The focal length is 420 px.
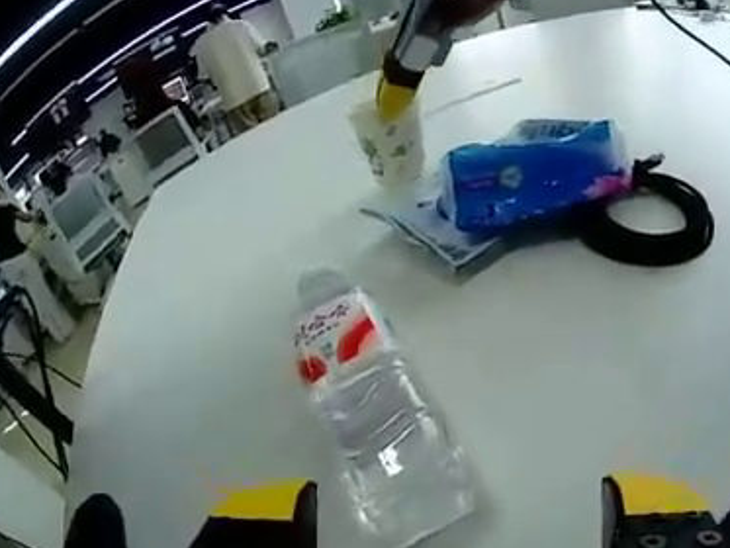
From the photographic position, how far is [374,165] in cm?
38.7

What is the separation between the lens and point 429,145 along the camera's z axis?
18.83 inches

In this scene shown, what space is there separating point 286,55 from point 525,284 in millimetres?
1728

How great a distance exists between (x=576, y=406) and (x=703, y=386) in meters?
0.067

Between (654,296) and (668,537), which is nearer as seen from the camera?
(668,537)

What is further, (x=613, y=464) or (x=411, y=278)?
(x=411, y=278)

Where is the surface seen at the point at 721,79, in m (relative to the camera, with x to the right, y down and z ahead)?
(0.513, -0.319, 0.400)

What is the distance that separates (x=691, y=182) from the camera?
0.830 ft

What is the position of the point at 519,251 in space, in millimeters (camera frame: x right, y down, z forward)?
(105, -16, 269)

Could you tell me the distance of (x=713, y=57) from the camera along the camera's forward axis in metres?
0.481

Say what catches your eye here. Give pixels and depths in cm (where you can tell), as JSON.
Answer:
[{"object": "coiled black cable", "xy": [650, 218]}, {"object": "white table", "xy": [682, 345], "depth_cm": 16.4}, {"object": "clear water bottle", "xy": [374, 423]}, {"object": "cup", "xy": [394, 141], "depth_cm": 36.2}, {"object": "blue tissue pack", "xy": [529, 173], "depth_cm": 28.6}, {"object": "flat plastic packet", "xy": [417, 237], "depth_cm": 29.7}]

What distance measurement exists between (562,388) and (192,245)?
0.500 metres

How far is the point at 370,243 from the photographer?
35.0 cm

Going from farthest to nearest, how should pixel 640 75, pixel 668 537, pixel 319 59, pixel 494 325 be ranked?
1. pixel 319 59
2. pixel 640 75
3. pixel 494 325
4. pixel 668 537

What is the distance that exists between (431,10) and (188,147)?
2.576 m

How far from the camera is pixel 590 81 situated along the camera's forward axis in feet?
1.654

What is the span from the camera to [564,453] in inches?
6.09

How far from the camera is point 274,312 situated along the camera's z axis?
0.330 meters
